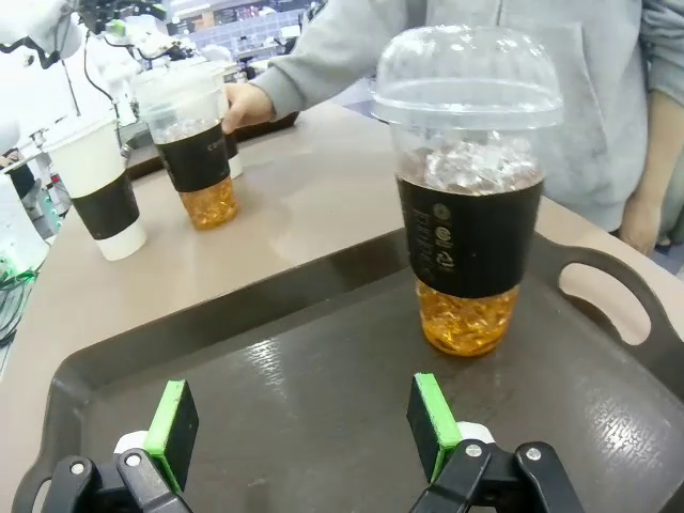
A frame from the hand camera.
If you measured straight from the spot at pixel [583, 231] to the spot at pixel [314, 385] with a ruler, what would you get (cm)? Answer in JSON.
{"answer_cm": 27.6}
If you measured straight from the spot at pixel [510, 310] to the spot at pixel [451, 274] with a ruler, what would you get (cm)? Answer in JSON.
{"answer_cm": 5.5}
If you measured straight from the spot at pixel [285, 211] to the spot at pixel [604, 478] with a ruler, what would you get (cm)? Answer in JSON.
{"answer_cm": 37.9}
